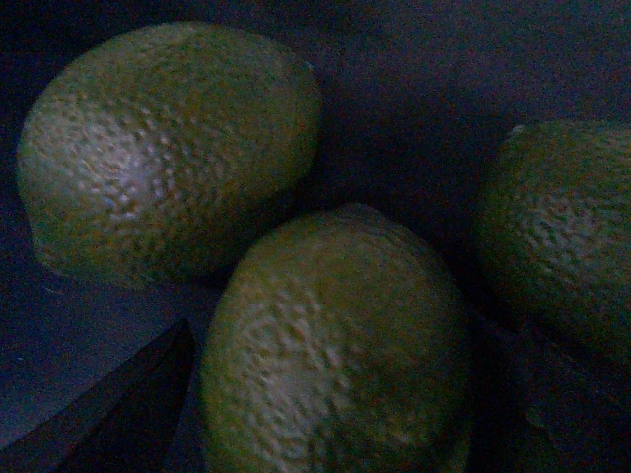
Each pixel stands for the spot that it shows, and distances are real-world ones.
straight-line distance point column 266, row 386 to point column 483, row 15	17 cm
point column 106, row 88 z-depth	8 cm
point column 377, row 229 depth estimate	9 cm
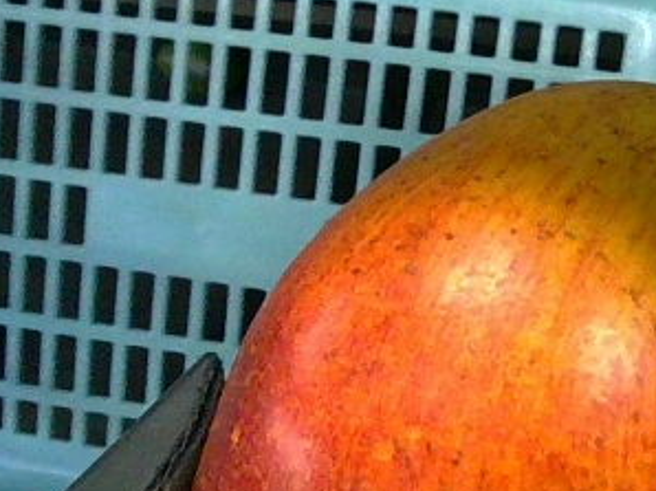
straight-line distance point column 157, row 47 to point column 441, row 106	10 cm
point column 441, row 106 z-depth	29 cm
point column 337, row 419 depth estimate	7 cm
